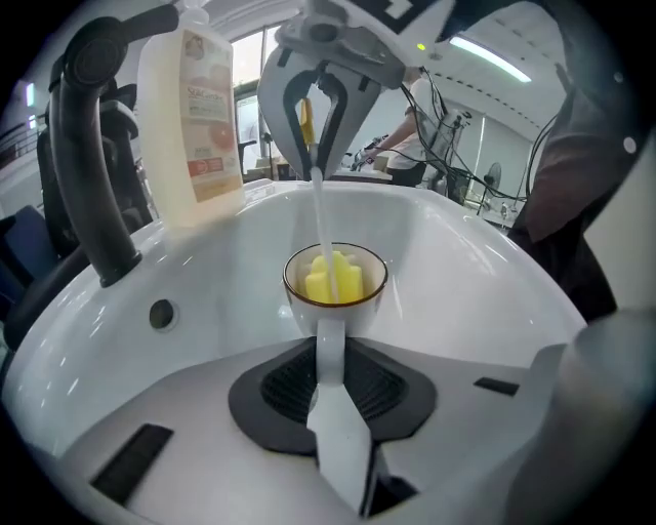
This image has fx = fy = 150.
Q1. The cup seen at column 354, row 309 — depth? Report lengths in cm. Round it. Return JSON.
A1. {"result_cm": 10}

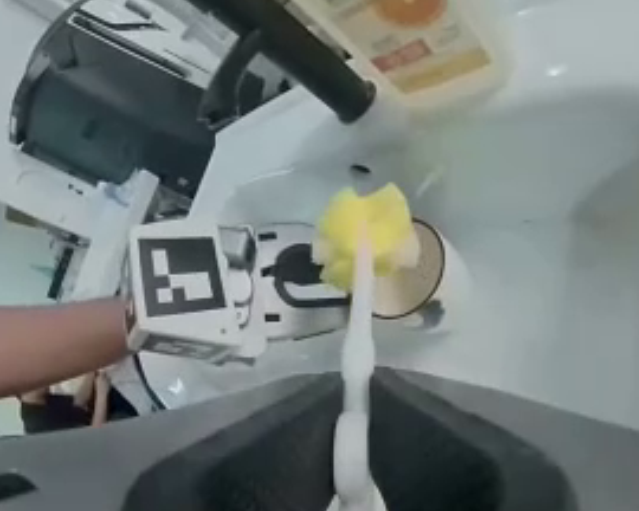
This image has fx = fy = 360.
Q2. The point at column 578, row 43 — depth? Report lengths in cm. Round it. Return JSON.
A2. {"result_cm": 16}

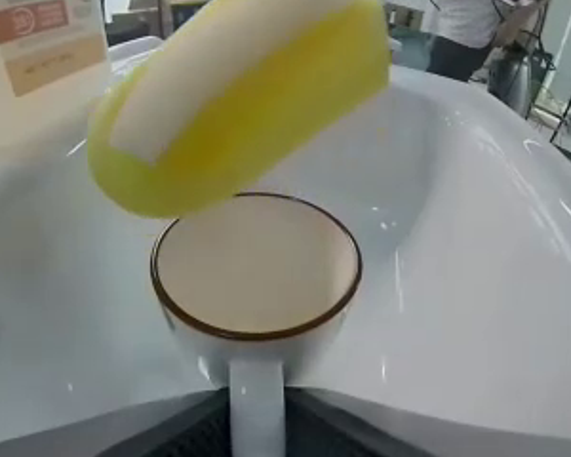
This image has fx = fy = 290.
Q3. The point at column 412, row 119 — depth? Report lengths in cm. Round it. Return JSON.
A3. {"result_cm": 23}

